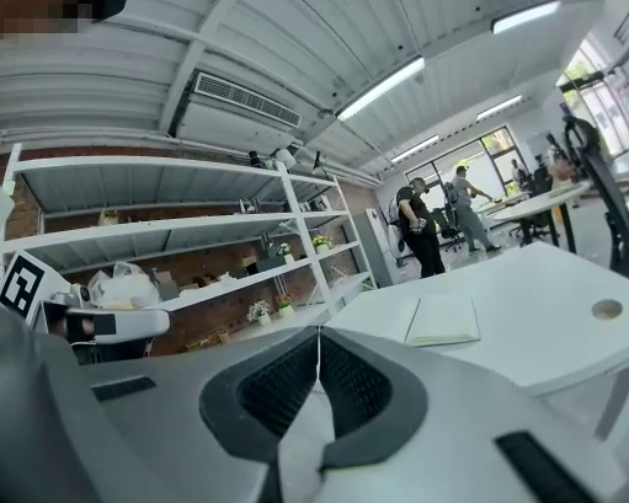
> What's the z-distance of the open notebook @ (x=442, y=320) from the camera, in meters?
roughly 0.366 meters
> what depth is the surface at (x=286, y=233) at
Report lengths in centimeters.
roughly 232.7 centimeters
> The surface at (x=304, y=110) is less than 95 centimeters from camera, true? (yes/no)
no
